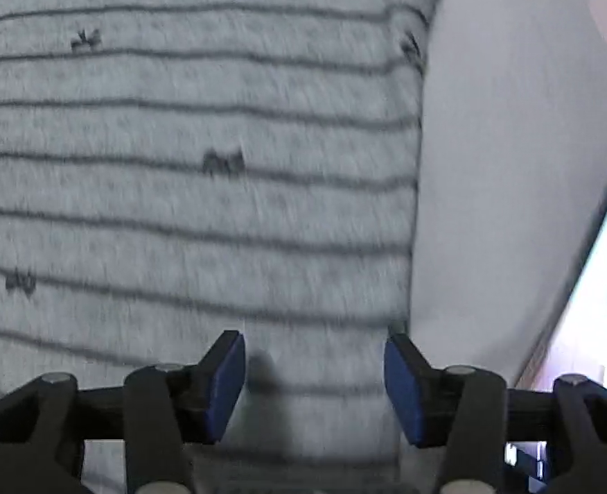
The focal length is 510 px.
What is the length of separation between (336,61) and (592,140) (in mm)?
108

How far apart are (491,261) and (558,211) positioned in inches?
1.32

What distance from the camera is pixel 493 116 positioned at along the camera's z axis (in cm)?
18.9

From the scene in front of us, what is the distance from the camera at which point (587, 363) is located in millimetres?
158

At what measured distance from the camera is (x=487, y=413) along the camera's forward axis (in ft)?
0.259

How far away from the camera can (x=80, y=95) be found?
20.3 centimetres

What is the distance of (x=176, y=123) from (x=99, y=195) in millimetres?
41

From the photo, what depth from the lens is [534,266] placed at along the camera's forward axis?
17.5 cm

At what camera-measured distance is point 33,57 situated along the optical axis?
0.690 feet

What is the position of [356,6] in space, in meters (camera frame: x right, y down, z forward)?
(0.022, -0.102, 0.206)

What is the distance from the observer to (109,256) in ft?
0.610

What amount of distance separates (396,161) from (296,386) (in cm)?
8.7

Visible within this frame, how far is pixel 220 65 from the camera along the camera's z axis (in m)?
0.205

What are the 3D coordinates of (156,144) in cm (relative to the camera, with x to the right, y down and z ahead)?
(-5.7, -3.9, 19.6)

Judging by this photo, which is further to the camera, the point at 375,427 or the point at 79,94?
the point at 79,94

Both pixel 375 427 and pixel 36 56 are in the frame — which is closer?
pixel 375 427

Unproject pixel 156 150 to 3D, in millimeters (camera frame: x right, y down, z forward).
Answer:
(-57, -37, 196)

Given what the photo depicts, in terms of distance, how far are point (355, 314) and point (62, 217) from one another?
0.118 meters

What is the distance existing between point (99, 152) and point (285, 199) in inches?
3.06

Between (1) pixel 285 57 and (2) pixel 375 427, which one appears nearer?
(2) pixel 375 427

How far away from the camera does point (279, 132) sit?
0.643ft
